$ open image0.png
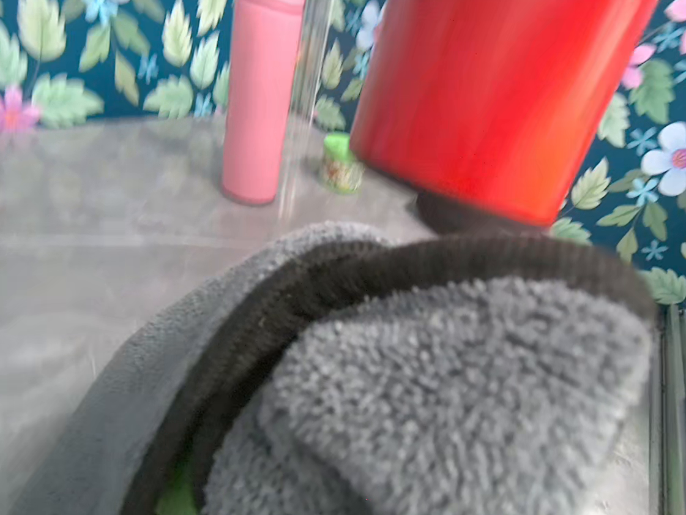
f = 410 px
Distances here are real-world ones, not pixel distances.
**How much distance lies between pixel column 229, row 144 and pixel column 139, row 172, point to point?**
Between pixel column 229, row 144 and pixel column 139, row 172, the distance is 11.1 cm.

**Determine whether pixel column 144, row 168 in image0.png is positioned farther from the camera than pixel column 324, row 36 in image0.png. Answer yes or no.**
No.

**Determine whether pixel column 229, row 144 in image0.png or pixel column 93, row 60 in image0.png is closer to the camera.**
Looking at pixel column 229, row 144 in image0.png and pixel column 93, row 60 in image0.png, the camera sits closer to pixel column 229, row 144 in image0.png.

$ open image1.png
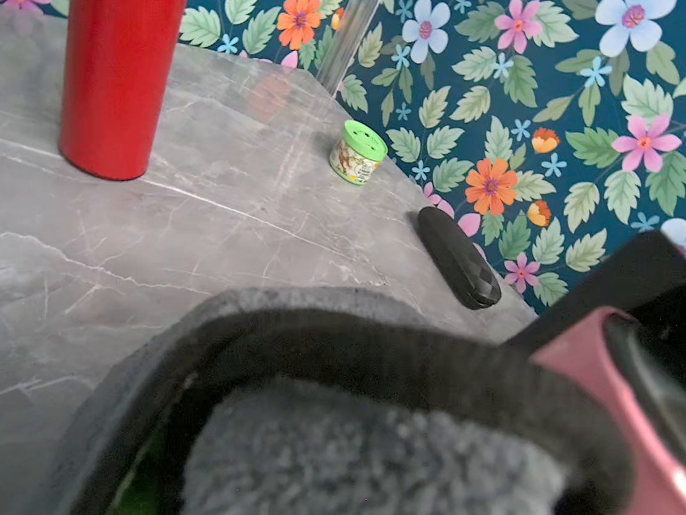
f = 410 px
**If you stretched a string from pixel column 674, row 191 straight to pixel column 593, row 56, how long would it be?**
Taking depth into account, pixel column 674, row 191 and pixel column 593, row 56 are 20.8 cm apart.

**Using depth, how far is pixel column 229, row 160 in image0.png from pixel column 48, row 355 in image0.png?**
Pixel column 48, row 355 in image0.png lies at a distance from pixel column 229, row 160 in image0.png of about 26.7 cm.

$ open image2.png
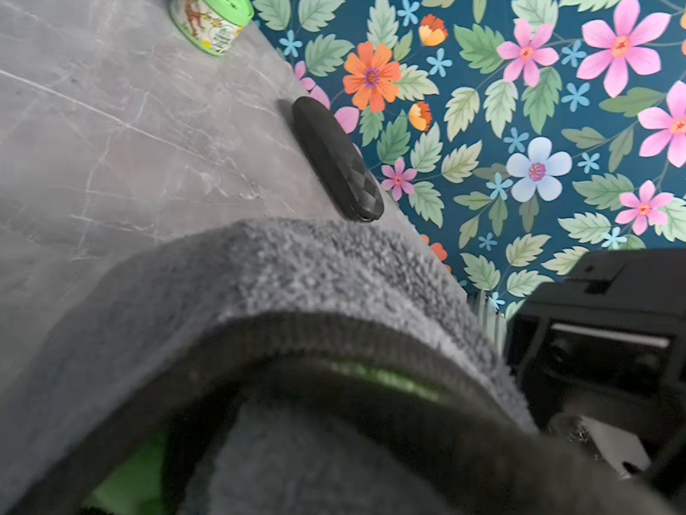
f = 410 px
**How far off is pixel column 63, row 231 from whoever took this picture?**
Along the camera's viewing axis, pixel column 63, row 231 is 24.8 cm out.

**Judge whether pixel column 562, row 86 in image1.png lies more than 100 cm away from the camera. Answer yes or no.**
No.

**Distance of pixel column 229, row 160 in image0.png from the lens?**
Relative to the camera, pixel column 229, row 160 in image0.png sits at a depth of 48.3 cm.

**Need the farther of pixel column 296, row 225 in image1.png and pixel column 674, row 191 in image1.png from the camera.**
When pixel column 296, row 225 in image1.png and pixel column 674, row 191 in image1.png are compared by camera distance, the farther is pixel column 674, row 191 in image1.png.

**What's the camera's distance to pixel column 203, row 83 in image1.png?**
The distance from the camera to pixel column 203, row 83 in image1.png comes out to 55.2 cm.

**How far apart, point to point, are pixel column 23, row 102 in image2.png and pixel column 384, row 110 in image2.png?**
Going straight from pixel column 23, row 102 in image2.png to pixel column 384, row 110 in image2.png covers 44.9 cm.

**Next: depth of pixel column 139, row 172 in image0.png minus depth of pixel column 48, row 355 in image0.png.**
The depth of pixel column 139, row 172 in image0.png exceeds that of pixel column 48, row 355 in image0.png by 21.9 cm.

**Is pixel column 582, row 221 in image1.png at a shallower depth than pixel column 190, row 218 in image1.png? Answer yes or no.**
No.

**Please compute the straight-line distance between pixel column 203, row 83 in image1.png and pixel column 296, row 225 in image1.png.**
Straight-line distance, pixel column 203, row 83 in image1.png to pixel column 296, row 225 in image1.png: 23.5 cm.

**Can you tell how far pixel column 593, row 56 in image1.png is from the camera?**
The scene depth at pixel column 593, row 56 in image1.png is 56.4 cm.

